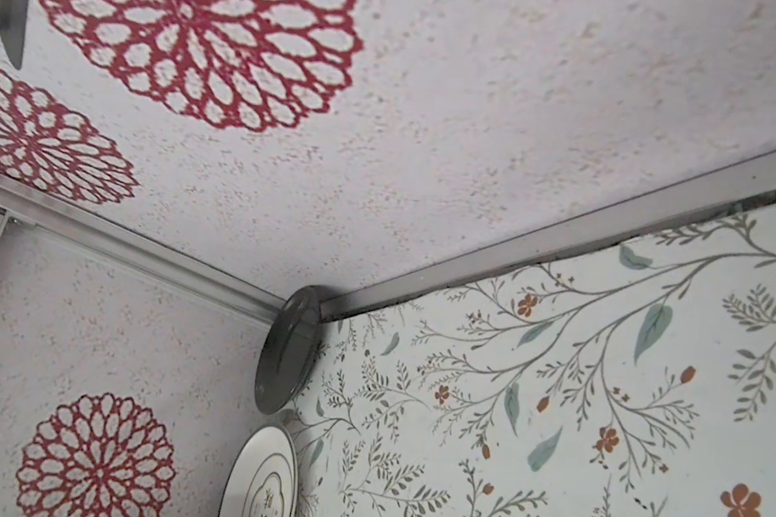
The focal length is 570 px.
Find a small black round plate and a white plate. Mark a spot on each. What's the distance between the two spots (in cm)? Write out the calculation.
Small black round plate: at (294, 333), depth: about 67.3 cm
White plate: at (260, 492), depth: about 63.3 cm
Offset in the image plane: about 16.8 cm
Depth offset = 67.3 - 63.3 = 4.0 cm
Straight-line distance = sqrt(offset in the image plane^2 + depth offset^2) = sqrt(16.8^2 + 4.0^2) = 17.3 cm
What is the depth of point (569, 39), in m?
0.291
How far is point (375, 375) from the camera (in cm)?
53.3
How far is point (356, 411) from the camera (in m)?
0.541
